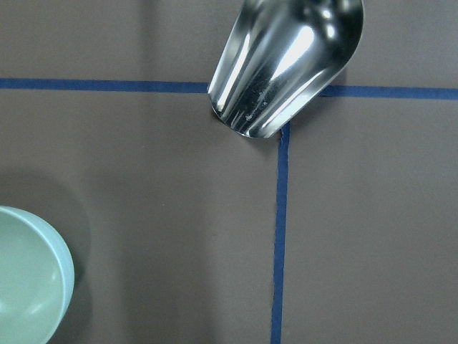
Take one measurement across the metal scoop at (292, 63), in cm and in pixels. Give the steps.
Physical size ~ 9.2 cm
Endpoints: (229, 36), (331, 80)
Size in the image = sqrt((331 - 229)**2 + (80 - 36)**2) = 111 px
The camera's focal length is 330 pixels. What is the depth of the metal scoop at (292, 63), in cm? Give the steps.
Distance = focal length * physical size / size in the image = 330 * 9.2 / 111 = 27.4 cm
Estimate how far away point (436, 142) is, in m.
0.301
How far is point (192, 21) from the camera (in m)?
0.305
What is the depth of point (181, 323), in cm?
32.4
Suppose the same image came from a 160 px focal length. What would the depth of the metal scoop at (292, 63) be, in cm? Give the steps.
Distance = focal length * physical size / size in the image = 160 * 9.2 / 111 = 13.3 cm
